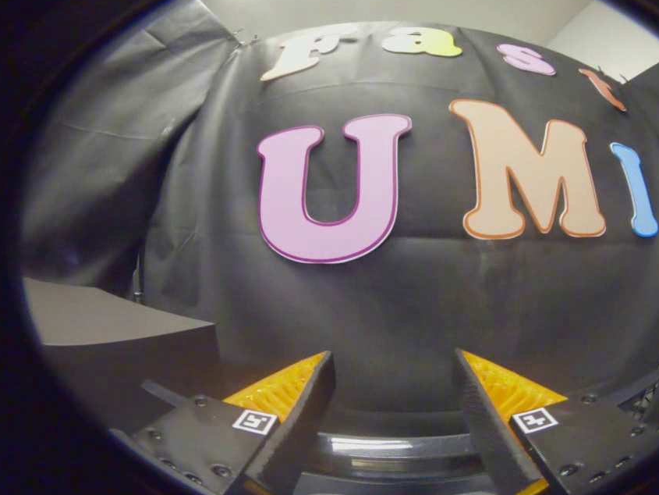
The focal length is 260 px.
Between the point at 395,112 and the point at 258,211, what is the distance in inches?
11.27

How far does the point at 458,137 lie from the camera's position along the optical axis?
0.321m

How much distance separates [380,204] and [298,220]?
12.4 centimetres

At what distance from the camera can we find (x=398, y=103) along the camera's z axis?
0.358 m

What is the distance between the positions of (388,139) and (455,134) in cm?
10.4

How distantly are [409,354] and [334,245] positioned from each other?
0.202 m

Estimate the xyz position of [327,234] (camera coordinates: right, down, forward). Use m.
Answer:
(-0.003, -0.020, 0.357)

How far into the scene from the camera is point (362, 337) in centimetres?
33.4

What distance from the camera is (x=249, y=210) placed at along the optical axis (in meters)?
0.412

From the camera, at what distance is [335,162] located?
14.69 inches

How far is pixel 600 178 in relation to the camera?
0.244 meters

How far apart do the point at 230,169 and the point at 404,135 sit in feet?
1.038

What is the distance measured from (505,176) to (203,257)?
519mm

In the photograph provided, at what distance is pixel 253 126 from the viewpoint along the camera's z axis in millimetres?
447

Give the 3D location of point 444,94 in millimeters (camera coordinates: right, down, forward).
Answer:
(176, -315, 341)

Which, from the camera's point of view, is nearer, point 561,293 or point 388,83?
point 561,293

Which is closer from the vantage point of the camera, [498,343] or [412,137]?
[498,343]

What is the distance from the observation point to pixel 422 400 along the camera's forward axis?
0.979ft

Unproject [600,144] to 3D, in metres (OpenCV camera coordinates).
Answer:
(0.512, -0.259, 0.245)

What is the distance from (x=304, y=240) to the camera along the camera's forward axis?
0.368 meters
